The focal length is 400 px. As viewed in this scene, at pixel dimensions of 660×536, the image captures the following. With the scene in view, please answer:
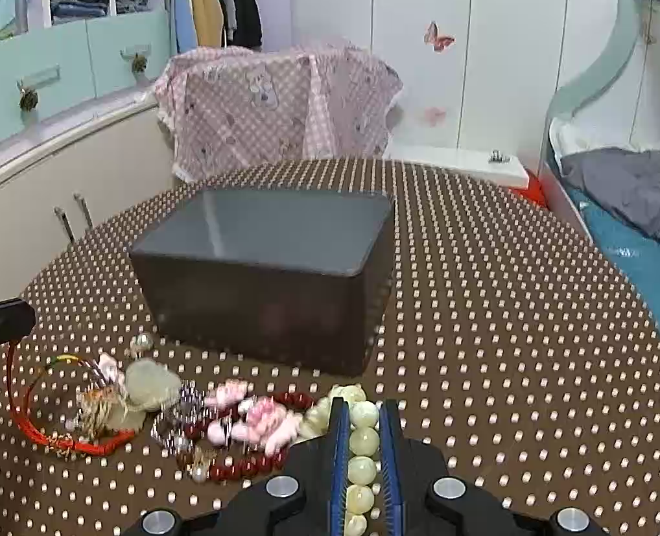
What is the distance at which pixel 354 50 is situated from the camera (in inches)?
49.97

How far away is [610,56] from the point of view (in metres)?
1.17

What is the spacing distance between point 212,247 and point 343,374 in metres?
0.10

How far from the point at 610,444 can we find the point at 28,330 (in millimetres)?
309

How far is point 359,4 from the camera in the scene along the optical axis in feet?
4.58

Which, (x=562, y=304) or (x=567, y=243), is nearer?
(x=562, y=304)

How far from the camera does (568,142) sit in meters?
1.30

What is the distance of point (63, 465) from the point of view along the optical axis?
0.535 feet

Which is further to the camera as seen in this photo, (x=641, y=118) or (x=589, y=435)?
(x=641, y=118)

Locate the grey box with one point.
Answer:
[266, 272]

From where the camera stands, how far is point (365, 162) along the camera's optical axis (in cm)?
50.3

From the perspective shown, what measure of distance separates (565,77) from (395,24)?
725mm

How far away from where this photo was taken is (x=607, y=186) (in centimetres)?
103.9

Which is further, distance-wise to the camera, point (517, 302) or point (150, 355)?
point (517, 302)

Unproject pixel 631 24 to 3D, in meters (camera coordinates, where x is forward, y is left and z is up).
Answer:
(1.051, -1.176, 1.049)

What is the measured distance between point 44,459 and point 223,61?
116.6 centimetres

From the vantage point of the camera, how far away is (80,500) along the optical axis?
5.75 inches

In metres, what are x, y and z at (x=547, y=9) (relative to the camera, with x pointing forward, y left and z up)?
(1.184, -0.829, 1.074)
